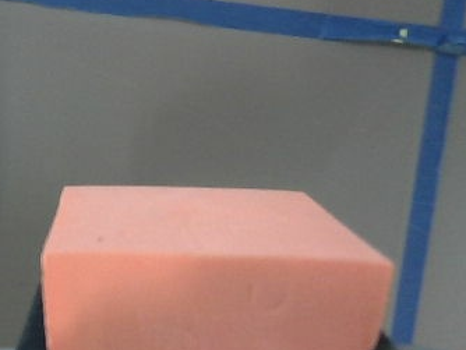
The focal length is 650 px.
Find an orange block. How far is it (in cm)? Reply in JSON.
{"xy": [212, 317], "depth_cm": 11.3}
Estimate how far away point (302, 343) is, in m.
0.118
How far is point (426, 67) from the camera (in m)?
0.255
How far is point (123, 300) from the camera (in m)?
0.113
